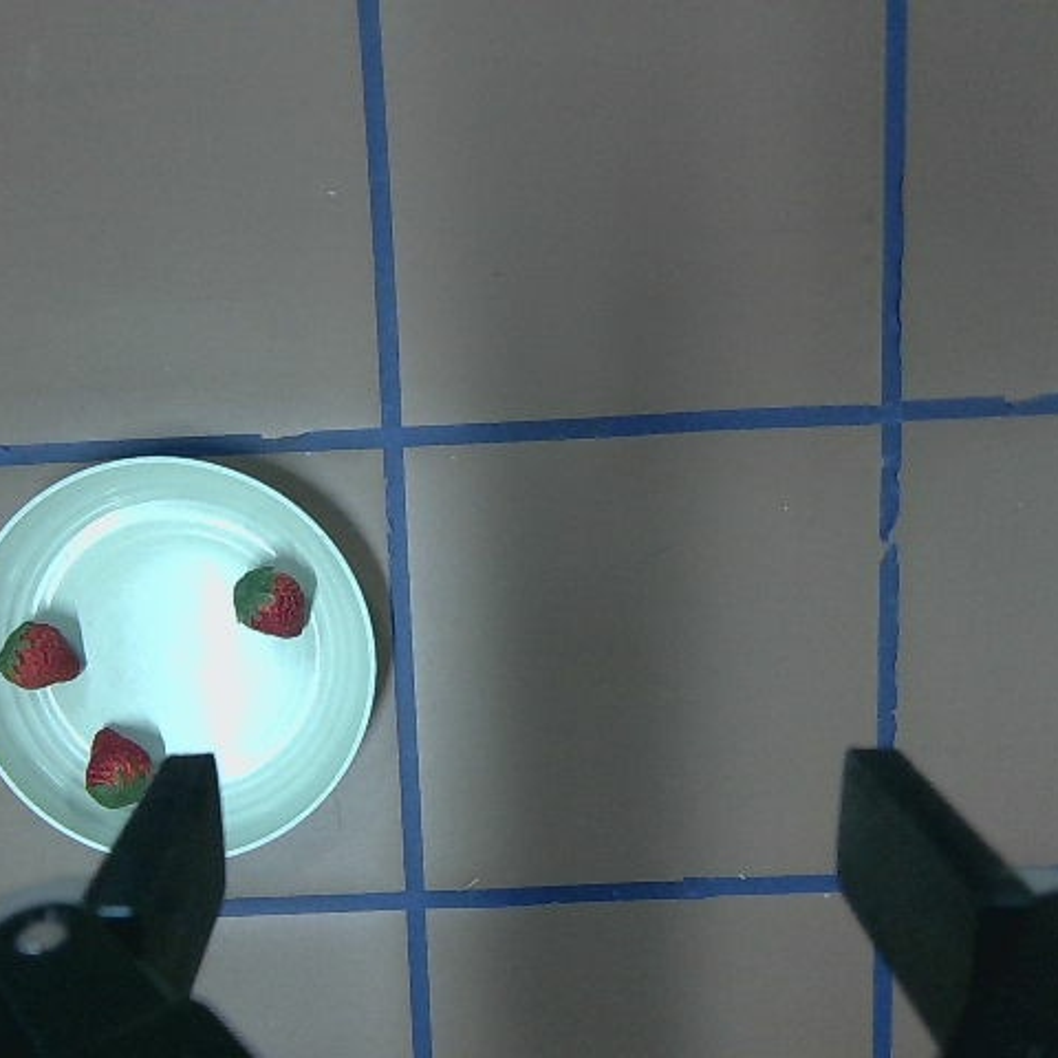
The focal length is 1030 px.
Were the photo reflected across its vertical midline, where would the plate at pixel (x=131, y=552) end up, left or right?
Right
Is the strawberry at pixel (x=272, y=605) closest to the right or left edge of the photo?
Left
In a list sorted by decreasing x-coordinate, would an object exactly at the image centre come before or after the strawberry at pixel (x=272, y=605)?
Before
